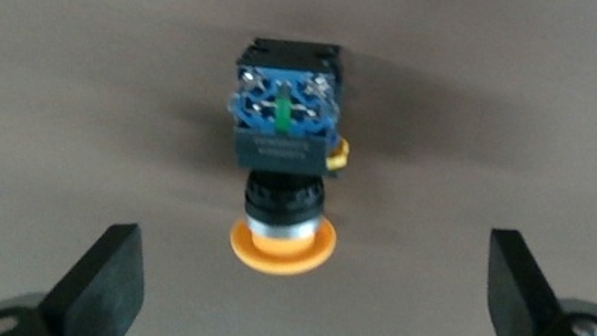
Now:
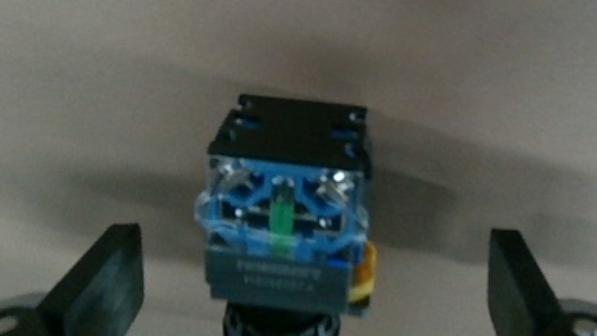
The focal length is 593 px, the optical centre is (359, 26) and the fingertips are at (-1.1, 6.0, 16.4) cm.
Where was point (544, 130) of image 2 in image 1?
[459, 60]
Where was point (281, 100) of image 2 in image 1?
[282, 39]
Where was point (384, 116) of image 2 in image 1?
[351, 52]
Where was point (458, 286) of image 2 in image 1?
[409, 181]
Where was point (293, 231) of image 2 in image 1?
[290, 117]
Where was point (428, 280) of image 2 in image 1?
[387, 175]
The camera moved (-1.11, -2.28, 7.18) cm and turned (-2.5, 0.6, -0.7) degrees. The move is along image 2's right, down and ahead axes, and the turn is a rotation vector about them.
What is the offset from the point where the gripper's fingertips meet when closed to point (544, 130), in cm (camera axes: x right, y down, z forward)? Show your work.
Match in image 1: (459, 60)
Lens distortion: small
Without the rotation = (459, 60) rotated by (2.5, -0.6, 0.7) degrees = (452, 35)
Shift in y = 35 - 130 = -95 px
Pixels from centre = 35 - 26 = 9 px
Depth = (focal length * move down - pixels from centre * move ahead) / shift = (593 * (-2.28) - 9 * 7.18) / (-95) = (-1352.04 - 64.62) / (-95) = -1416.66 / (-95) = 14.9 cm
Right of the camera = (x - centre x) * depth / focal length = (544 - 359) * 14.9 / 593 = 4.6 cm
Down from the camera = (y - centre y) * depth / focal length = (130 - 26) * 14.9 / 593 = 2.6 cm
From the fingertips = (right, down, depth) - fingertips = (4.6, 2.6, 14.9) - (-1.1, 6.0, 16.4) = (5.7, -3.4, -1.5) cm
Would the fingertips close on that exact spot? no
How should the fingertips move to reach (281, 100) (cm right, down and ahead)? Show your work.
Match in image 1: (282, 39)
Lens distortion: small
Without the rotation = (282, 39) rotated by (2.5, -0.6, 0.7) degrees = (276, 12)
Shift in y = 12 - 100 = -88 px
Pixels from centre = 12 - 26 = -14 px
Depth = (focal length * move down - pixels from centre * move ahead) / shift = (593 * (-2.28) - (-14) * 7.18) / (-88) = (-1352.04 - (-100.52)) / (-88) = -1251.52 / (-88) = 14.2 cm
Right of the camera = (x - centre x) * depth / focal length = (281 - 359) * 14.2 / 593 = -1.9 cm
Down from the camera = (y - centre y) * depth / focal length = (100 - 26) * 14.2 / 593 = 1.8 cm
From the fingertips = (right, down, depth) - fingertips = (-1.9, 1.8, 14.2) - (-1.1, 6.0, 16.4) = (-0.8, -4.2, -2.2) cm
Would the fingertips close on that exact spot? no
